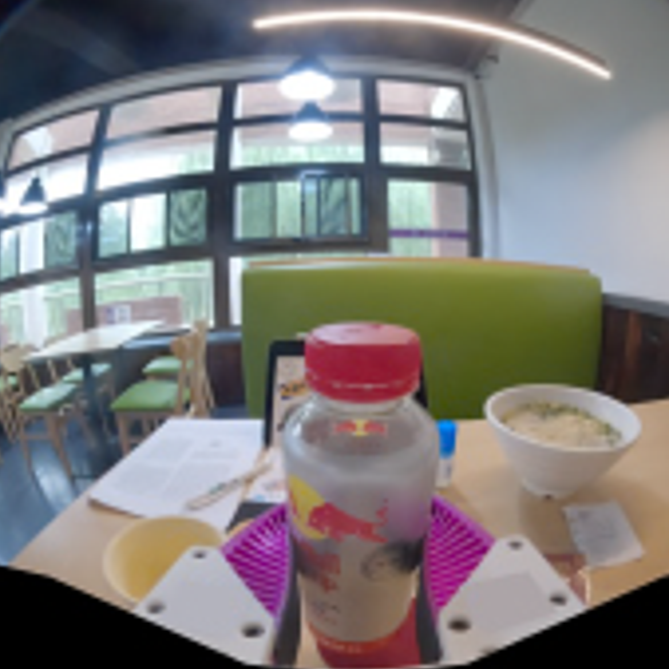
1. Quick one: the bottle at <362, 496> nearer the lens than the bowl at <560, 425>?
Yes
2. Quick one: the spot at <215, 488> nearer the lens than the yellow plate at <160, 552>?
No
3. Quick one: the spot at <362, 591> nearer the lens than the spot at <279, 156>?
Yes
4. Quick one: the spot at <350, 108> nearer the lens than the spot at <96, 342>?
No
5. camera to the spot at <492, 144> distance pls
Approx. 241.0 cm
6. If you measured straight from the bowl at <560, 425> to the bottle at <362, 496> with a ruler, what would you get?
Approx. 37.0 cm
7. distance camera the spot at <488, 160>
Approx. 250.8 cm
